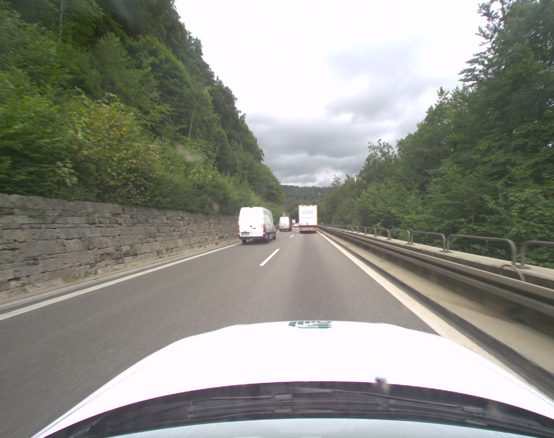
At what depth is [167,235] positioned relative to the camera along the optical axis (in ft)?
42.9

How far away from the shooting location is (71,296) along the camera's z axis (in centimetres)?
623

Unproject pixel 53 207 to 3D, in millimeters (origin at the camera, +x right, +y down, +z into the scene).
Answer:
(-5902, -310, 7822)

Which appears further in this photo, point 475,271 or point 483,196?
point 483,196

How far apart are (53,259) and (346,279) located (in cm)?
753

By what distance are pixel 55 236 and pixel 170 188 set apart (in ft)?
20.1

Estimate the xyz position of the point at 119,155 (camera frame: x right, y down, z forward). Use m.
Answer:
(-5.92, -2.41, 10.89)

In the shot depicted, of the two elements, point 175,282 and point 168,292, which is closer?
point 168,292

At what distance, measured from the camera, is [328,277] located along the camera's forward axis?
23.4ft

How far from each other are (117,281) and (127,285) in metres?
0.72

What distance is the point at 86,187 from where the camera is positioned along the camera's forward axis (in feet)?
31.5

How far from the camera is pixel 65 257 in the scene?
7.75 metres

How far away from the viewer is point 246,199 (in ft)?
98.9

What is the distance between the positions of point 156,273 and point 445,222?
1447 centimetres

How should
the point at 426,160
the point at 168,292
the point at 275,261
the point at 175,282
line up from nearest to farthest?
1. the point at 168,292
2. the point at 175,282
3. the point at 275,261
4. the point at 426,160

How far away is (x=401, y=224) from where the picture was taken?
25.4m

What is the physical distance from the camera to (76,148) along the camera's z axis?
847 cm

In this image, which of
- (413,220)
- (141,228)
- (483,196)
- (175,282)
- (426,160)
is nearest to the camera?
(175,282)

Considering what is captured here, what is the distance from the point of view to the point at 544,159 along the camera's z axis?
537 inches

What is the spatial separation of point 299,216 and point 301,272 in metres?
27.4

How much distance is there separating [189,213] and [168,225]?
2837 mm

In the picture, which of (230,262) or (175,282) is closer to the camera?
(175,282)

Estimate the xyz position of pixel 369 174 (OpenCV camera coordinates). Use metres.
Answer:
(23.28, -10.87, 63.39)
